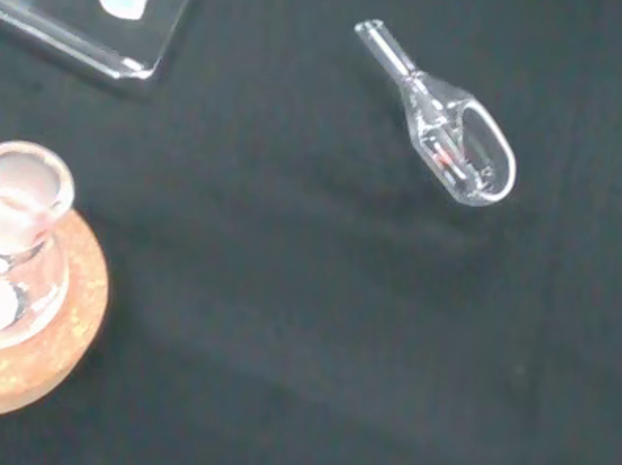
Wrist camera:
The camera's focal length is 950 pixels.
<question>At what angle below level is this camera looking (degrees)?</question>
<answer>56</answer>
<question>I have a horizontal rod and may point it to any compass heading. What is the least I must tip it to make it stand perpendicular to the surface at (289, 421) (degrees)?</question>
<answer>90</answer>
